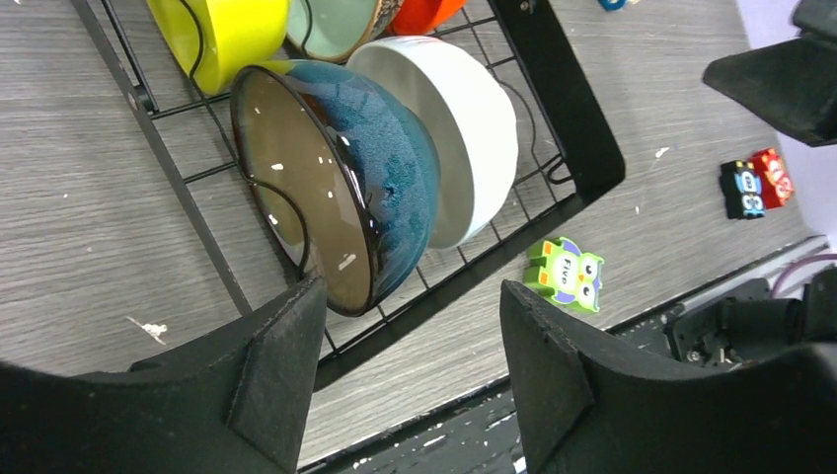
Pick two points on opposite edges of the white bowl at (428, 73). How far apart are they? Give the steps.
True span ≈ 9.5 cm
Endpoints: (407, 37), (490, 218)
Span in pixels = sqrt((490 - 407)^2 + (218 - 37)^2) = 199 px
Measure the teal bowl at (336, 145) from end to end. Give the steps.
True span ≈ 10.1 cm
Endpoints: (281, 61), (405, 278)
Span in pixels = sqrt((405 - 281)^2 + (278 - 61)^2) = 250 px
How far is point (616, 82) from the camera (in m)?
0.450
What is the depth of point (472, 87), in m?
0.195
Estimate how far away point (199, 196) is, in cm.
24.8
